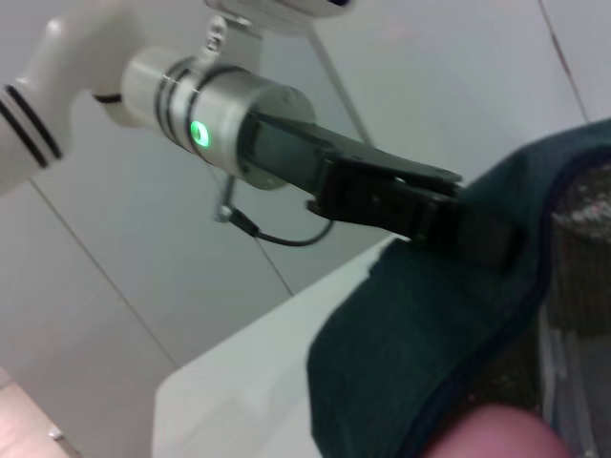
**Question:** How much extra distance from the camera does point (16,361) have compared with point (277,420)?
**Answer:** 796 mm

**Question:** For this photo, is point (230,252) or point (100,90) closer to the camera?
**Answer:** Point (100,90)

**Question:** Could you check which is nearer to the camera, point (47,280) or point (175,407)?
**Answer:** Point (175,407)

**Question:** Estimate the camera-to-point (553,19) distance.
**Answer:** 550 mm

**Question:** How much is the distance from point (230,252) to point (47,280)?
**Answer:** 409 mm

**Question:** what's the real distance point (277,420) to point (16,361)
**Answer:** 1035 mm

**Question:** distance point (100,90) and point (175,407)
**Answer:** 381 mm

